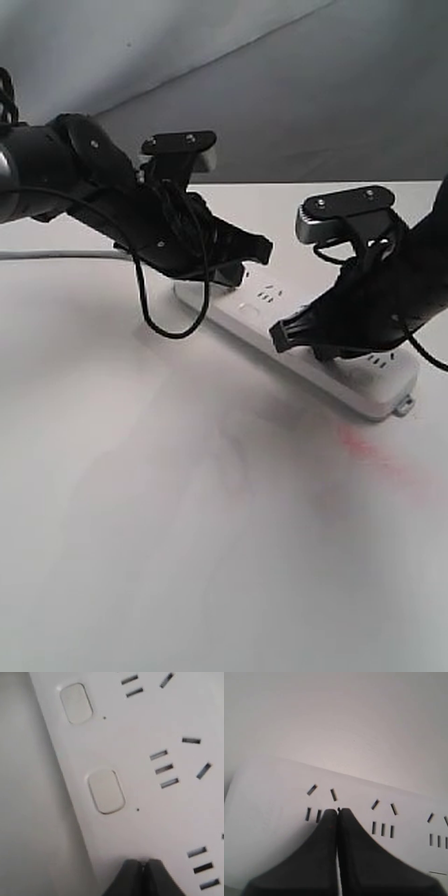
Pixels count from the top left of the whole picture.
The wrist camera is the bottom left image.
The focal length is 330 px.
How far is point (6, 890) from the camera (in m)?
0.156
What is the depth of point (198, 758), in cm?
13.6
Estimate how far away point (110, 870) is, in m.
0.131
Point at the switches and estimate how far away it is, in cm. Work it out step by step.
Location: (106, 791)
Edge pixels: (98, 770), (113, 812)
Span in pixels = sqrt((113 - 98)^2 + (812 - 770)^2) = 45 px
True span ≈ 1.9 cm
Distance from the camera = focal length * true span / span in pixels = 330 * 1.9 / 45 = 13.9 cm
